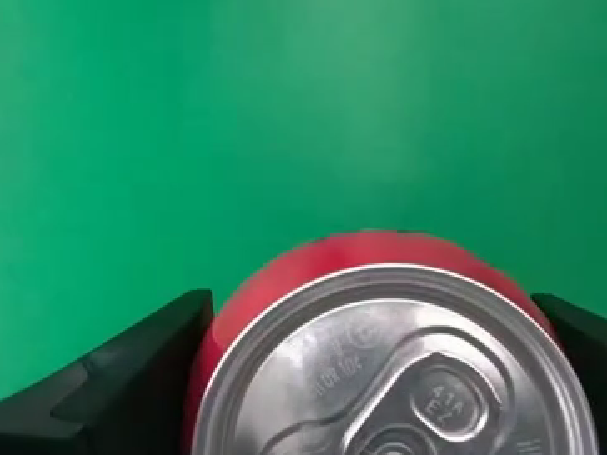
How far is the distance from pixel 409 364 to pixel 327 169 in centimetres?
14.9

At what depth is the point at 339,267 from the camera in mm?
77

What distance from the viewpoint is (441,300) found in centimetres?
7.5

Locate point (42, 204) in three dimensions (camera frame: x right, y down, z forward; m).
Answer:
(-0.108, -0.010, 0.228)

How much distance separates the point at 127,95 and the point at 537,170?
0.169m

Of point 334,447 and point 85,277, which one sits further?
point 85,277

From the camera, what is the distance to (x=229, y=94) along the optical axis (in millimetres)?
221

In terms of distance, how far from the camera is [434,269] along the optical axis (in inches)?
2.96

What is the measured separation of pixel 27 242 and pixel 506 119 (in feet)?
0.665

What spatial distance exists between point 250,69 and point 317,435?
0.568ft

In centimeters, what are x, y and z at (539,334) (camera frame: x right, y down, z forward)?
(3.3, 1.5, 7.5)

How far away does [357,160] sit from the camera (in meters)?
0.217

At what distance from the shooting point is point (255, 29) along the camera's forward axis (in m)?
0.219

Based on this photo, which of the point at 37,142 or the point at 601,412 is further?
the point at 37,142

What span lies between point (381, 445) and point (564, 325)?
38 mm

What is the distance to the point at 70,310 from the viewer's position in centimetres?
22.7

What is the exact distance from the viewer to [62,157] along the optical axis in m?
0.227

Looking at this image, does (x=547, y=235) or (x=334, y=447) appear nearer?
(x=334, y=447)

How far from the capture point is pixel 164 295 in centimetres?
22.4

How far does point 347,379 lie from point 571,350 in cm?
3.9

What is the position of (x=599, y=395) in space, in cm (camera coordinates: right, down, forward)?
(4.4, 2.5, 7.9)
